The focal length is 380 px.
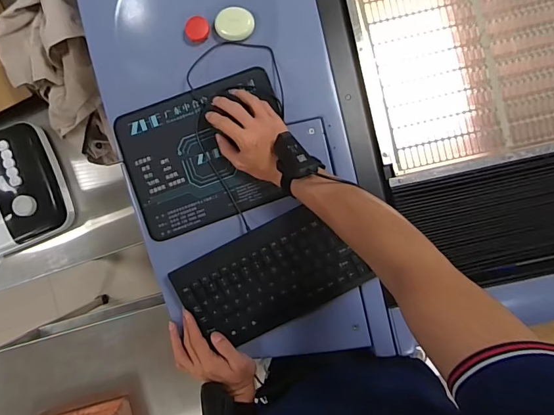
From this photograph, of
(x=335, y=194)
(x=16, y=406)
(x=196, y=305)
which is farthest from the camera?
(x=16, y=406)

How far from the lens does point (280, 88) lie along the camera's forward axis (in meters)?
0.598

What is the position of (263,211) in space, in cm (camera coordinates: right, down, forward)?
(-2.2, 0.7, 59.2)

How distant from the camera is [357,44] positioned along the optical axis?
610 millimetres

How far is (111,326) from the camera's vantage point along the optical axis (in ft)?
2.868

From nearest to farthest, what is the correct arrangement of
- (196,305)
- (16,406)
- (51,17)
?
(196,305), (51,17), (16,406)

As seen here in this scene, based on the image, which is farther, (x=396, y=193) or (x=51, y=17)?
(x=51, y=17)

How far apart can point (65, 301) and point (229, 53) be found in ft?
4.244

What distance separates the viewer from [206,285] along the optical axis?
0.569m

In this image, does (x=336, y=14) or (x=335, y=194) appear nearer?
(x=335, y=194)

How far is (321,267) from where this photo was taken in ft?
1.898

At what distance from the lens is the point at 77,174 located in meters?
0.861

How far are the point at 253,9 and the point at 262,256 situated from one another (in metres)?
0.393

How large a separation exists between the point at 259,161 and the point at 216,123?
8.3cm

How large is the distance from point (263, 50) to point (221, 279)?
0.363m

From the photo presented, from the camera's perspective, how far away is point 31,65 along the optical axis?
2.457ft

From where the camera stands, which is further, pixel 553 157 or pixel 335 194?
pixel 553 157

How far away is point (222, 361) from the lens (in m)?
0.557

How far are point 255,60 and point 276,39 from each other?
47 millimetres

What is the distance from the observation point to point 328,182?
0.484 meters

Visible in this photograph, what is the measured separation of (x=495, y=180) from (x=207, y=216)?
442 mm

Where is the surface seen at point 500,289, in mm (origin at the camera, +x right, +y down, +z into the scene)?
(796, 293, 1446)

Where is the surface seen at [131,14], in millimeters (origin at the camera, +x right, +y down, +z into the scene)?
(-236, -311, 604)
